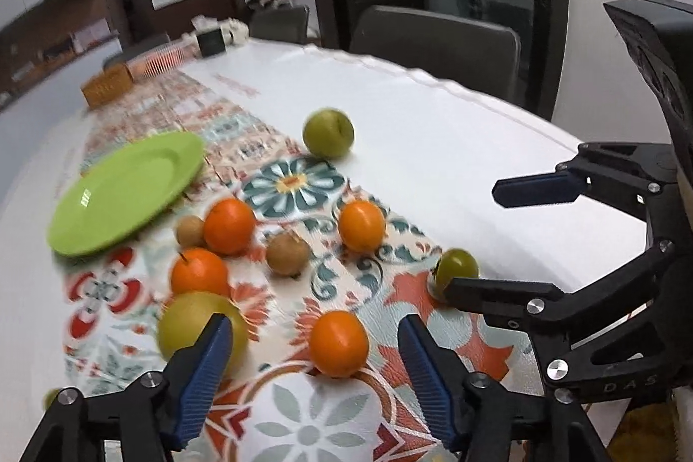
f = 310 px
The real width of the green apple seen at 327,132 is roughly 4.9cm.
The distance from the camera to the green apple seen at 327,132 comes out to 26.8cm.
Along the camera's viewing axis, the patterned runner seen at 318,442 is 13.2cm out.
